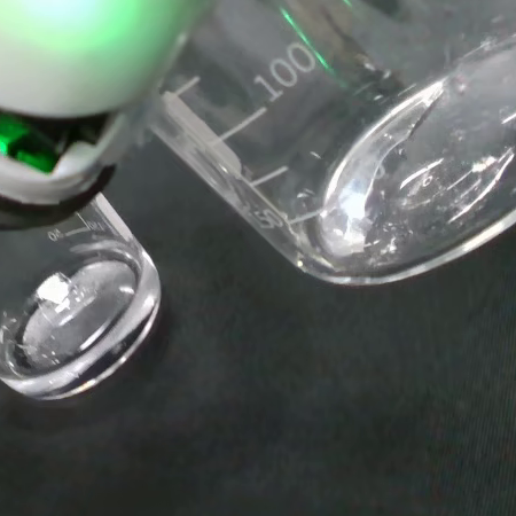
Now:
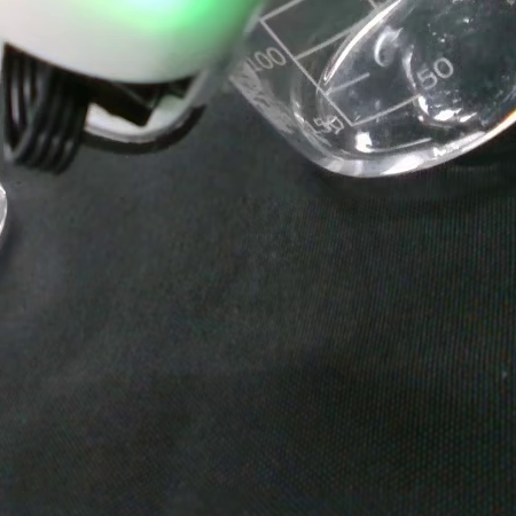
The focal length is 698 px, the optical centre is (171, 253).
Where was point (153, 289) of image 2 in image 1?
[331, 411]
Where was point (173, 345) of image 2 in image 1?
[361, 476]
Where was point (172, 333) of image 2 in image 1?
[358, 462]
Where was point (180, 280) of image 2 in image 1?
[361, 408]
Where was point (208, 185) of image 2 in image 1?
[382, 315]
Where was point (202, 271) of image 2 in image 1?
[385, 404]
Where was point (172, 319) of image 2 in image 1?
[357, 448]
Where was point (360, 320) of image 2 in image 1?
out of view
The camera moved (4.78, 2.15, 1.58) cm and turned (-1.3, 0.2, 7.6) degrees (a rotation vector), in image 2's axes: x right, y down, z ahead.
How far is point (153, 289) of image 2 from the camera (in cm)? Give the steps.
Match in image 1: (331, 411)
Lens distortion: small
Corrected for the turn = (331, 411) rotated by (1.3, -0.2, -7.6) degrees = (346, 372)
Shift in x = 346 - 153 = 193 px
Pixels from centre = 346 - 171 = 175 px
Depth = (focal length × move right - pixels from centre × move ahead) / shift = (698 × 4.78 - 175 × 1.58) / 193 = (3336.44 - 276.5) / 193 = 3059.94 / 193 = 15.9 cm
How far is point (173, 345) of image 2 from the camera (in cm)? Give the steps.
Match in image 1: (361, 476)
Lens distortion: small
Corrected for the turn = (361, 476) rotated by (1.3, -0.2, -7.6) degrees = (384, 432)
Shift in x = 384 - 173 = 211 px
Pixels from centre = 384 - 171 = 213 px
Depth = (focal length × move right - pixels from centre × move ahead) / shift = (698 × 4.78 - 213 × 1.58) / 211 = (3336.44 - 336.54) / 211 = 2999.9 / 211 = 14.2 cm
